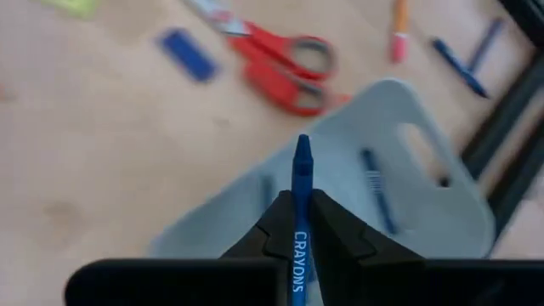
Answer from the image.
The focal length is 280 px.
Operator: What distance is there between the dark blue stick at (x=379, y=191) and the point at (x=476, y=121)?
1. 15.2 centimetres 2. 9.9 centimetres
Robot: 1.
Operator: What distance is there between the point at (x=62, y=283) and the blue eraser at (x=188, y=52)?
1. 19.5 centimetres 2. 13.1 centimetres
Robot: 1.
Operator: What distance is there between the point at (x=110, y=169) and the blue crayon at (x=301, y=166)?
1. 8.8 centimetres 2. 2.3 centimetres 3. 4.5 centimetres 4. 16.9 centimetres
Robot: 4.
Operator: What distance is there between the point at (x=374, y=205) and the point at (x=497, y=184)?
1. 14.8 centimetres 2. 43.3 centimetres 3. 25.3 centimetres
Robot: 1.
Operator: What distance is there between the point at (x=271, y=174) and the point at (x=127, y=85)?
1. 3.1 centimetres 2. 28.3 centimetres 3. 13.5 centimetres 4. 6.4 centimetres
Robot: 3.
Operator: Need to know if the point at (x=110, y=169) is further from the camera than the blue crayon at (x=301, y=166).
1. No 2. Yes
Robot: 2.
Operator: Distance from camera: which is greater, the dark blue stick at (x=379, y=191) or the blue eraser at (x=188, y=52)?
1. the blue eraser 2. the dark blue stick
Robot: 2.
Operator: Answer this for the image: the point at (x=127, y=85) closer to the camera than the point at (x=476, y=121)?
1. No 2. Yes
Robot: 2.
